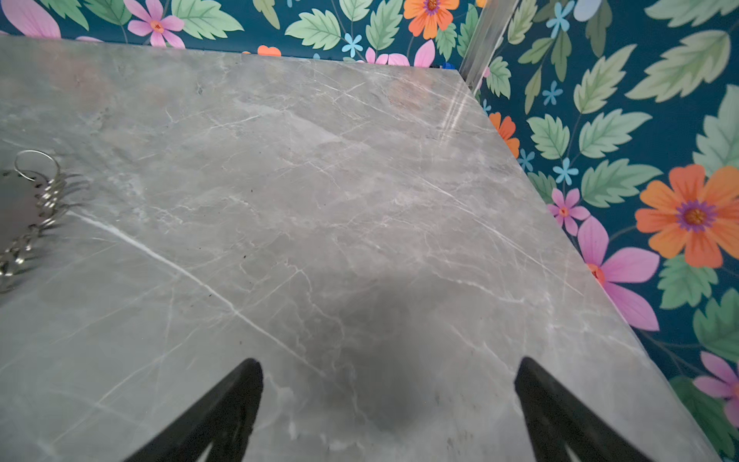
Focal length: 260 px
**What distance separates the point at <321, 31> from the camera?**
38.5 cm

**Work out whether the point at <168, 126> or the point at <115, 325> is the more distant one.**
The point at <168, 126>

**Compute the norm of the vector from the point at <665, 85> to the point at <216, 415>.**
40.3 cm

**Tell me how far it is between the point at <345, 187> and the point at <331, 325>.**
12.5 cm

